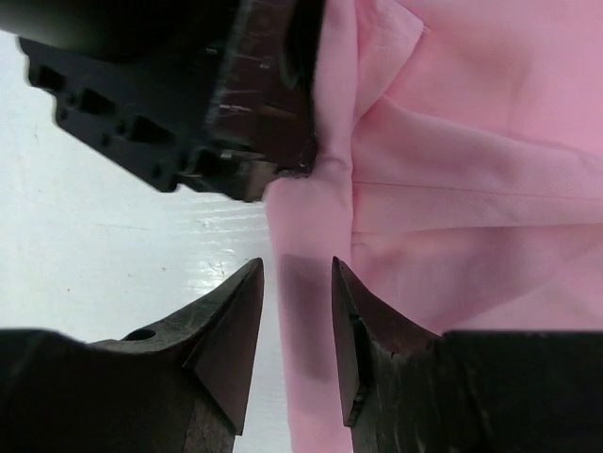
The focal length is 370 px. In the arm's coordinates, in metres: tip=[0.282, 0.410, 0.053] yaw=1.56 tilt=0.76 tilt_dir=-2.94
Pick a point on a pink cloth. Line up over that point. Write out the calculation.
Pink cloth: pixel (455, 184)
Spot straight below the gripper: (308, 257)
Error right in the picture: about 0.065 m
Error up in the picture: about 0.034 m
Picture right, in the arm's axes = (cos(yaw), sin(yaw)) = (cos(1.56), sin(1.56)) = (0.011, 1.000)
Picture up, in the arm's axes = (-sin(yaw), cos(yaw)) = (-1.000, 0.011)
Move = error right * picture right + error up * picture up = 0.065 * (0.011, 1.000) + 0.034 * (-1.000, 0.011) = (-0.033, 0.065) m
New position = tip + move = (0.282, 0.410) + (-0.033, 0.065) = (0.249, 0.475) m
Distance to move = sqrt((-0.033)^2 + 0.065^2) = 0.073 m
Already lined up (within 0.02 m)? 0.073 >= 0.02, so no
